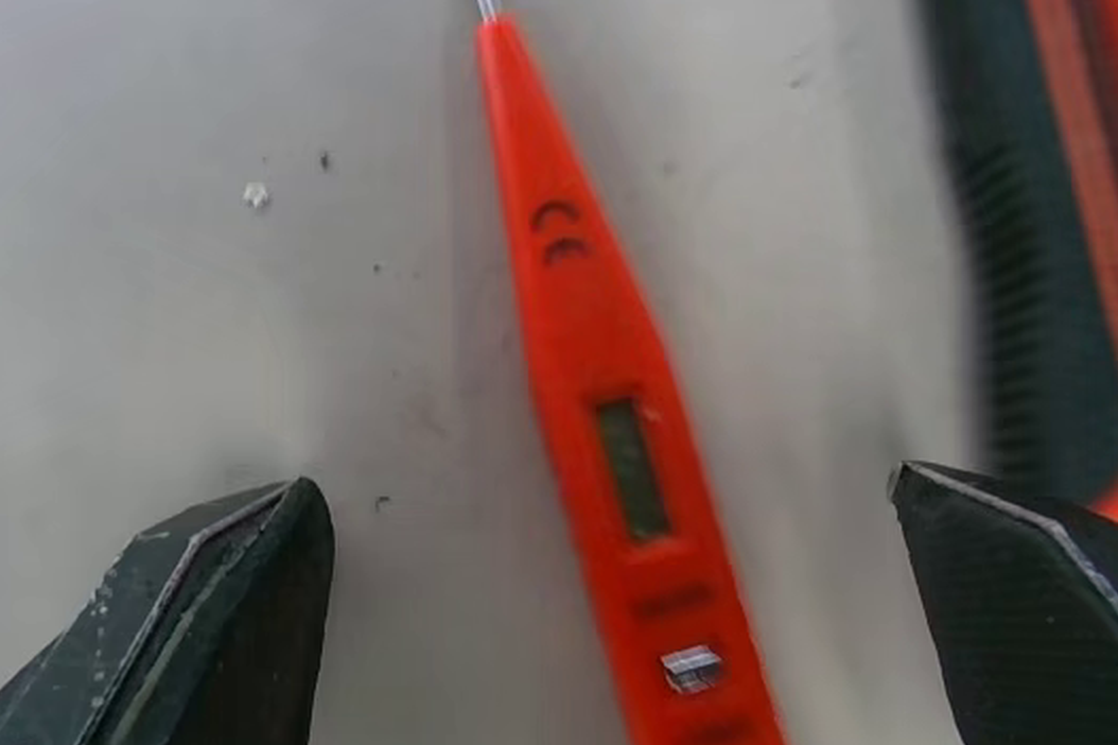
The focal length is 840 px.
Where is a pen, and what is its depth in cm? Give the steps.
Pixel: (622, 463)
Edges: (542, 423), (676, 384)
Size in the image = √((676 − 542)² + (423 − 384)²) = 140 px
True size ≈ 1.6 cm
Distance = focal length × true size / size in the image = 840 × 1.6 / 140 = 9.6 cm
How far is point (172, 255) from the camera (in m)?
0.10
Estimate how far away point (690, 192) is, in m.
0.11
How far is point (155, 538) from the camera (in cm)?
7.2
